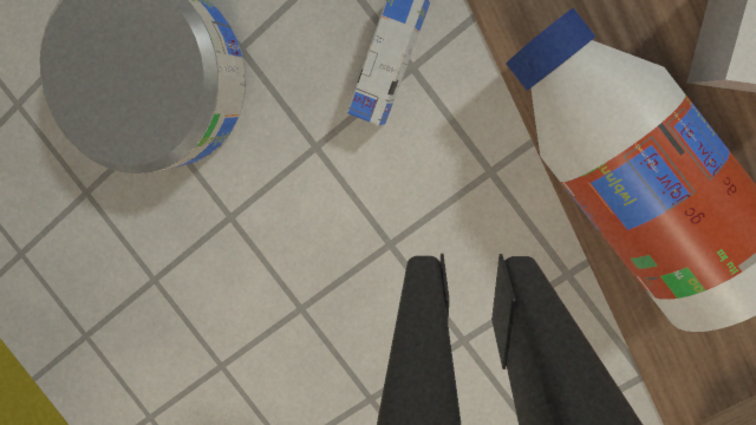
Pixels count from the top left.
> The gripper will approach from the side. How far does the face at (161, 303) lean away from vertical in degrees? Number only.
90
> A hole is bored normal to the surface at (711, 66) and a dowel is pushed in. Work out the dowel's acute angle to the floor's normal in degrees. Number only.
90
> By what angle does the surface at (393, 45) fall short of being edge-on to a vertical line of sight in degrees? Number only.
90
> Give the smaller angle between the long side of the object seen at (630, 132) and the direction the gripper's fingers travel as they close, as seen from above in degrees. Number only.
51
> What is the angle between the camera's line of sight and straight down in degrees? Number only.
16
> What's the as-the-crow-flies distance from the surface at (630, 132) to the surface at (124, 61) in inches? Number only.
7.8
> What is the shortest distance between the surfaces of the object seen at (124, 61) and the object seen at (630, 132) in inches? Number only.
4.5
